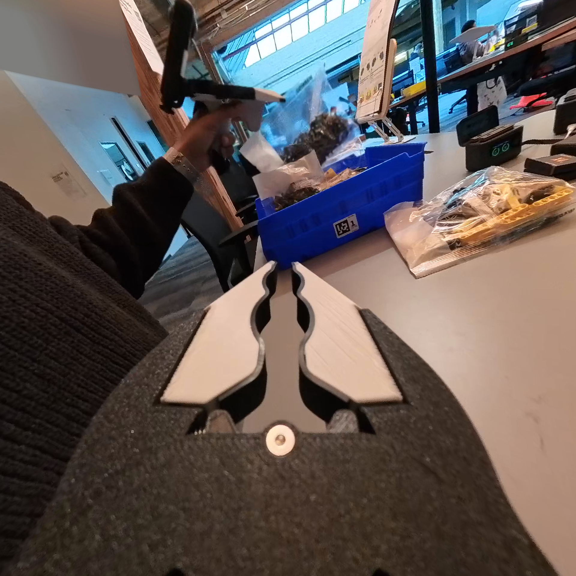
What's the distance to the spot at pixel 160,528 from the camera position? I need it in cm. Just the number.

4.1

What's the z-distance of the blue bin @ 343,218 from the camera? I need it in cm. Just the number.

40.0

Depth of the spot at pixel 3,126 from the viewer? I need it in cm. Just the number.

290.9

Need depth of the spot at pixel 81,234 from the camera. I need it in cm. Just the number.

34.4

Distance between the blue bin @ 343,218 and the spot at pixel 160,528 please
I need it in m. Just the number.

0.408

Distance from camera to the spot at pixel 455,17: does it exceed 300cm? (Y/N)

Y

